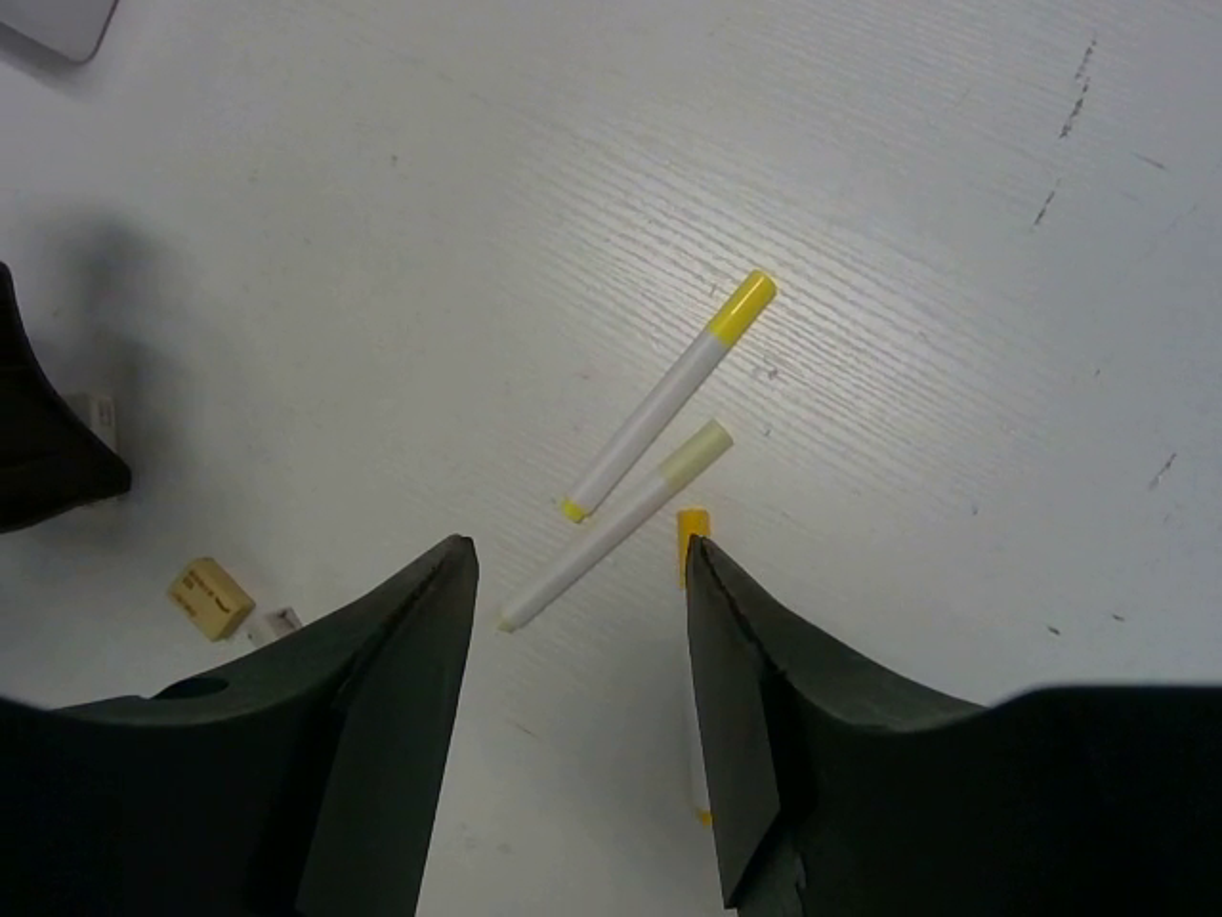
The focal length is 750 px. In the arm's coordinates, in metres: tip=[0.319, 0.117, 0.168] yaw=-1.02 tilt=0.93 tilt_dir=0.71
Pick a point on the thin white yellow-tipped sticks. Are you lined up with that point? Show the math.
Thin white yellow-tipped sticks: at (669, 392)
Going straight down, the gripper lands at: (673, 523)
Gap right in the image: about -0.002 m
Gap up in the image: about 0.053 m
Image right, in the arm's axes = (cos(yaw), sin(yaw)) = (cos(-1.02), sin(-1.02)) = (0.523, -0.852)
Image up, in the arm's axes = (-sin(yaw), cos(yaw)) = (0.852, 0.523)
Move = gap right * image right + gap up * image up = -0.002 * (0.523, -0.852) + 0.053 * (0.852, 0.523) = (0.044, 0.029) m
Target = tip + move = (0.319, 0.117) + (0.044, 0.029) = (0.363, 0.146) m
Distance to move = sqrt(0.044^2 + 0.029^2) = 0.053 m
Lined up (within 0.02 m)? 0.053 >= 0.02, so no
